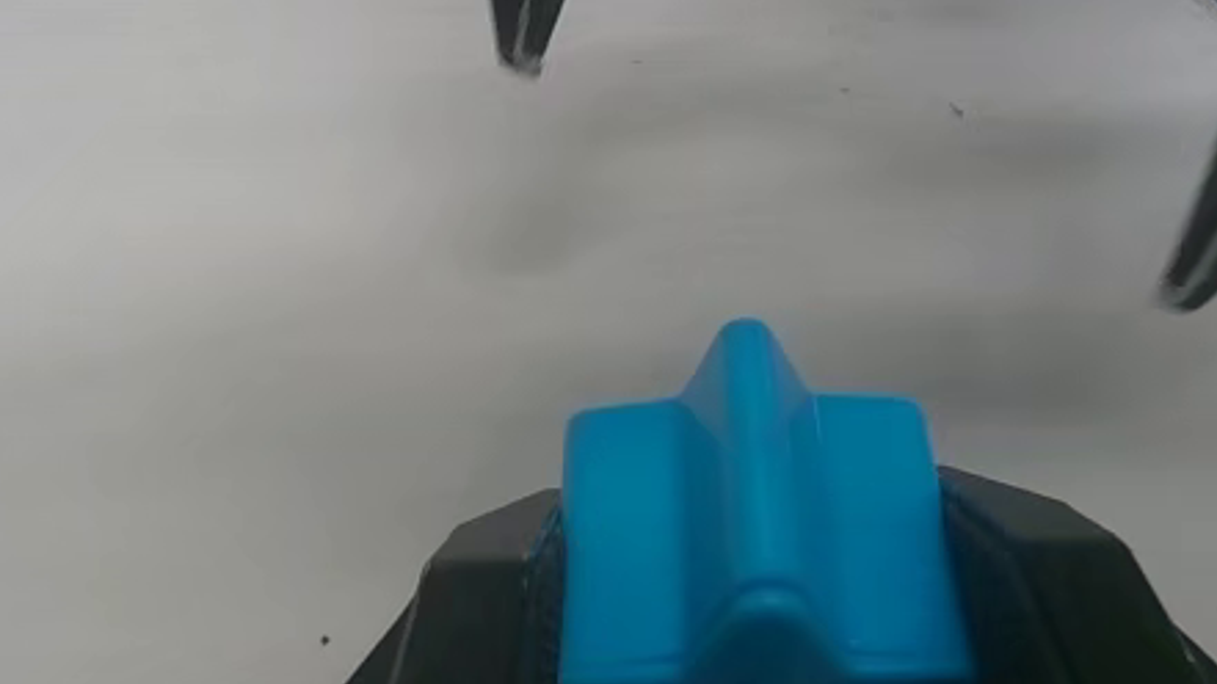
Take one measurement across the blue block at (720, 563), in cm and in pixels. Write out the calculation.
True size: about 2.9 cm
Edge pixels: (566, 568), (947, 557)
Size in the image = sqrt((947 - 566)^2 + (568 - 557)^2) = 381 px
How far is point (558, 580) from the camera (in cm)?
8.2
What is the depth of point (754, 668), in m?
0.075
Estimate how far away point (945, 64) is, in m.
0.172
